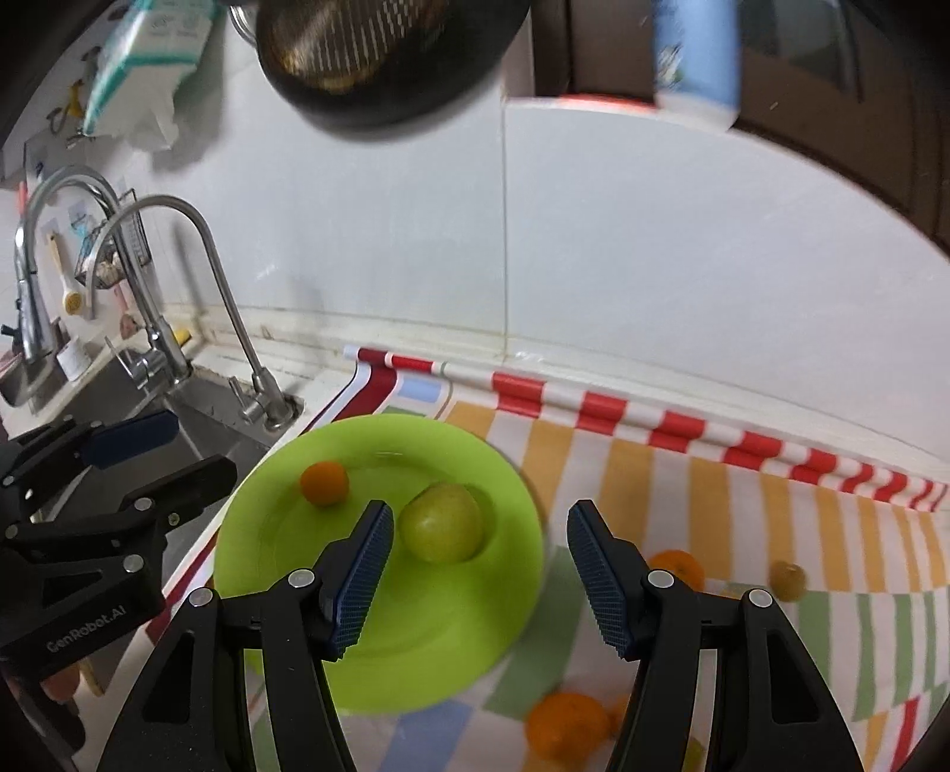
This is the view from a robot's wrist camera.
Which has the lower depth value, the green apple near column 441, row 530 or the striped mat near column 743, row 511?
the green apple
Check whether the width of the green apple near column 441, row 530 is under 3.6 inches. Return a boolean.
true
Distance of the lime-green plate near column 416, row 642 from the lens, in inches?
roughly 6.7 inches
